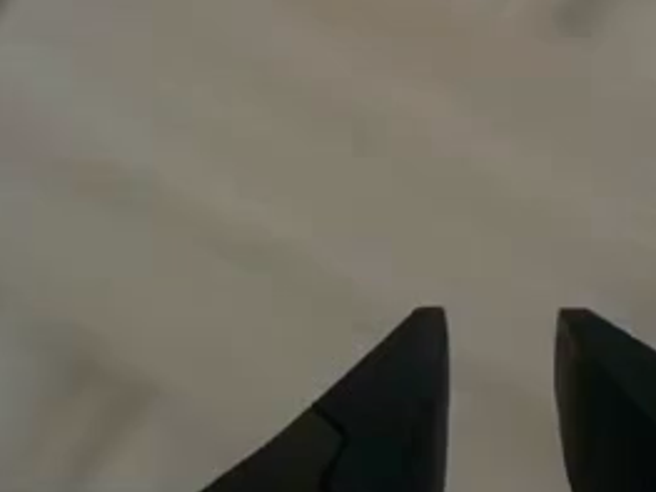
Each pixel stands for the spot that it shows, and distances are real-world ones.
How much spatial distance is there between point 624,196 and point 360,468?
26.1cm

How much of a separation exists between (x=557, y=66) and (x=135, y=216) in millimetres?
179

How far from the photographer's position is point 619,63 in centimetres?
30.6

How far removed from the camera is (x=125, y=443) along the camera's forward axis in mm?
362

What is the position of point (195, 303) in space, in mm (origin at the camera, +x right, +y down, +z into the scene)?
(-50, 22, 325)

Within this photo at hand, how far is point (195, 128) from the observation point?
336mm

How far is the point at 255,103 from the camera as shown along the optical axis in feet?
1.093

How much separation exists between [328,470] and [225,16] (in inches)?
11.90

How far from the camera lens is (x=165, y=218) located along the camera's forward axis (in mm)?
333

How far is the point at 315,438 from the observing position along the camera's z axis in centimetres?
7.0

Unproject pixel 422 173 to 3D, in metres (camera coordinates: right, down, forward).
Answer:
(0.038, -0.028, 0.315)

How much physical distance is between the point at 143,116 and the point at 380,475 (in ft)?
0.977

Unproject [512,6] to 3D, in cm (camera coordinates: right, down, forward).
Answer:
(7.5, -9.7, 31.8)

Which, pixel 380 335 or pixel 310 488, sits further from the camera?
pixel 380 335

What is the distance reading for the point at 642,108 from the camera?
11.85 inches

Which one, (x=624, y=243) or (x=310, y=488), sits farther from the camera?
(x=624, y=243)

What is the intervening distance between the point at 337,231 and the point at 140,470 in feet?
0.448

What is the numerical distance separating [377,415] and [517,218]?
0.242 m

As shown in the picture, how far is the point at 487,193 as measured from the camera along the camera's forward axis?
309mm

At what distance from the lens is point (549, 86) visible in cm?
31.0
